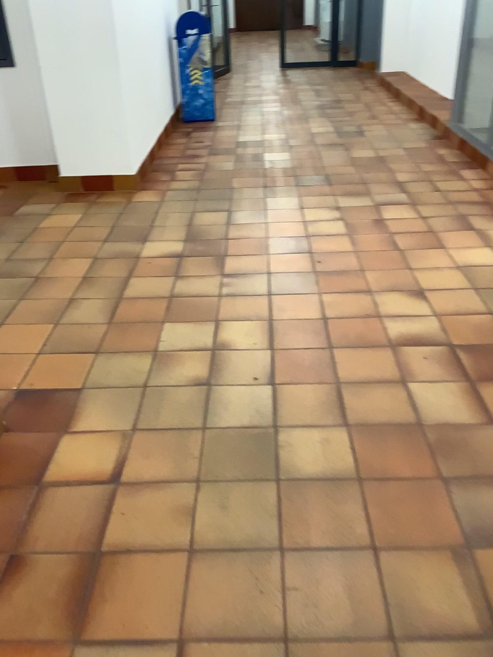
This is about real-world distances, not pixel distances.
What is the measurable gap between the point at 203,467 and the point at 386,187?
3.06 meters

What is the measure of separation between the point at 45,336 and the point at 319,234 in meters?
1.74

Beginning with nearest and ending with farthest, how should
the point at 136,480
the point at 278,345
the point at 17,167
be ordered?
the point at 136,480 → the point at 278,345 → the point at 17,167

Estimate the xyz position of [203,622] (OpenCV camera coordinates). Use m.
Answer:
(-0.10, 0.70, 1.42)

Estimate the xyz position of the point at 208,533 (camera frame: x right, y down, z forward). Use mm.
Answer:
(-105, 571, 1654)

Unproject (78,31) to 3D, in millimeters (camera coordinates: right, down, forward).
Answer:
(-1122, -1982, 3917)

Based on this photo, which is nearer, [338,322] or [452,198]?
[338,322]

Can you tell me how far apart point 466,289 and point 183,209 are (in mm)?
1979

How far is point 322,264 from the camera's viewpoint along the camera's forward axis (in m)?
3.18

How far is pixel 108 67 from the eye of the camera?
13.1 ft

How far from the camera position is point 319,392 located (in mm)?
2209

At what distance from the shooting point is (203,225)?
374cm

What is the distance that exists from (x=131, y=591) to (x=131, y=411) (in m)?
0.75

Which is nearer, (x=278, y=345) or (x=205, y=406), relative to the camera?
(x=205, y=406)

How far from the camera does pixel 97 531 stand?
168 centimetres

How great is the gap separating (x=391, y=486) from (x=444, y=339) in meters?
0.91

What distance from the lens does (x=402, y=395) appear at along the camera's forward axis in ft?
7.11

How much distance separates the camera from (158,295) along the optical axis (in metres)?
2.94

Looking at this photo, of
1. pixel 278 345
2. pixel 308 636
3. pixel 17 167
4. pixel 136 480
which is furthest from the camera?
pixel 17 167

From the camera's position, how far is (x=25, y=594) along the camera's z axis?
59.6 inches

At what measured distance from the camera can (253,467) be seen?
6.16 ft

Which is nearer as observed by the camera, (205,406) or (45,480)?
(45,480)

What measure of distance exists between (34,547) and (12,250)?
7.54 ft
